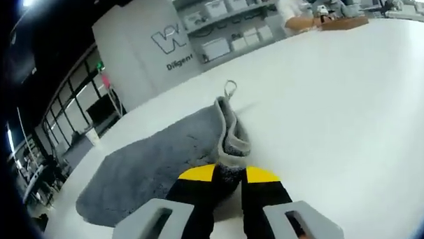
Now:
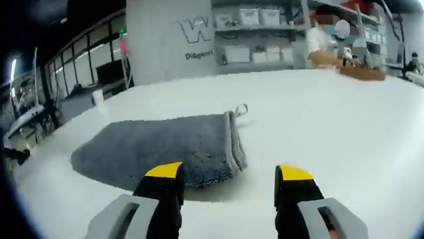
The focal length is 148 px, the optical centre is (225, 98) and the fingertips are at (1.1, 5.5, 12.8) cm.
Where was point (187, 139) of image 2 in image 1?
[180, 148]
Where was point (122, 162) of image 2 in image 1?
[119, 197]
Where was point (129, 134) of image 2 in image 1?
[123, 163]
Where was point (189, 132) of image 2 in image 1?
[181, 139]
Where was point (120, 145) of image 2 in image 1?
[116, 177]
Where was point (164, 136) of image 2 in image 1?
[156, 152]
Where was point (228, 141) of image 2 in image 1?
[223, 134]
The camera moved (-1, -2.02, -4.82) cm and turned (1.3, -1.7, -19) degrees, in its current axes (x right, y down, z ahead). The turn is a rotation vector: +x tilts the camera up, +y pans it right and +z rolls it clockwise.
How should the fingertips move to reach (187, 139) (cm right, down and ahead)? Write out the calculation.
In image 1: (180, 148)
Lens distortion: too large to triangulate
Depth by eye ~ 23.3 cm
Right of the camera ~ -6.2 cm
Down from the camera ~ 6.8 cm
Offset = (right, down, depth) - fingertips = (-6.2, 6.8, 23.3) - (1.1, 5.5, 12.8) = (-7.3, 1.3, 10.5) cm
Between the fingers? no
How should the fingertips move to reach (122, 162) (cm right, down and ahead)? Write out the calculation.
In image 1: (119, 197)
Lens distortion: too large to triangulate
Depth by eye ~ 18.2 cm
Right of the camera ~ -16.7 cm
Down from the camera ~ 10.5 cm
Offset = (right, down, depth) - fingertips = (-16.7, 10.5, 18.2) - (1.1, 5.5, 12.8) = (-17.8, 5.0, 5.4) cm
Between the fingers? no
